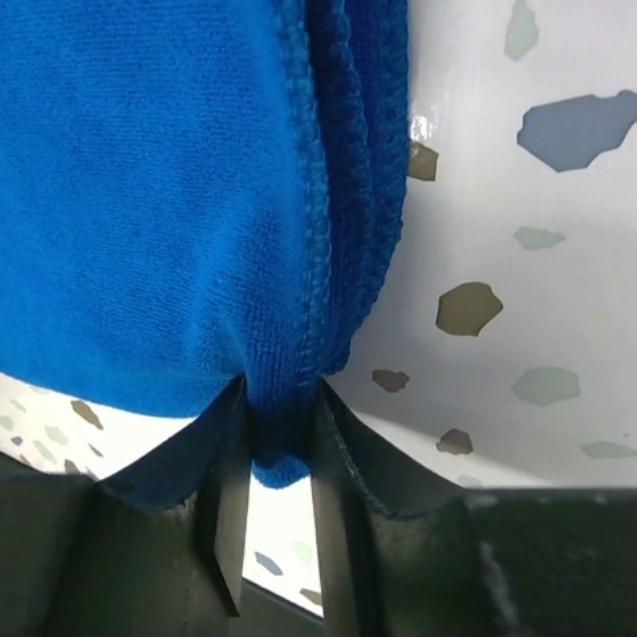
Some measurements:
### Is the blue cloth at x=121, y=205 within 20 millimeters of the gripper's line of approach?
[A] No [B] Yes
[A] No

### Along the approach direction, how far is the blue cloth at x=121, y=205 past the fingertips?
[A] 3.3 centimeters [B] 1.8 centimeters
[A] 3.3 centimeters

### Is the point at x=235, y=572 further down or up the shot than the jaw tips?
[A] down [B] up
[A] down

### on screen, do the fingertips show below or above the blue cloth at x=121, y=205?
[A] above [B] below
[B] below

